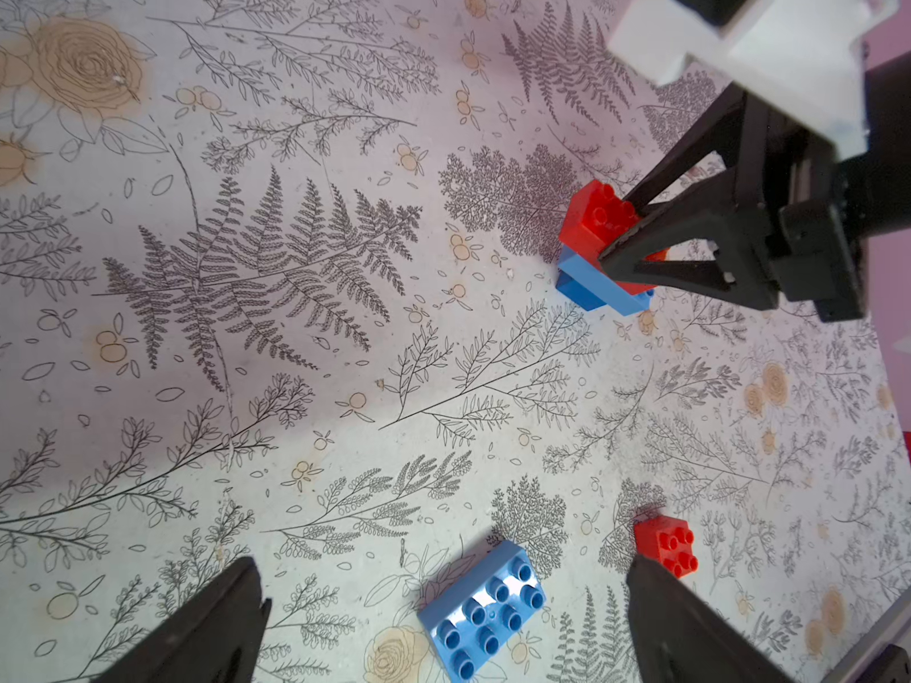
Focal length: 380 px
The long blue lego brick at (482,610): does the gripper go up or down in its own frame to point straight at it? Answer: down
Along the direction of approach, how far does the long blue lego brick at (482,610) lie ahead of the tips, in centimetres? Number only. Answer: 5.6
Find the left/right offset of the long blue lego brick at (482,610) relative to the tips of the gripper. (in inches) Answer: right by 0.6
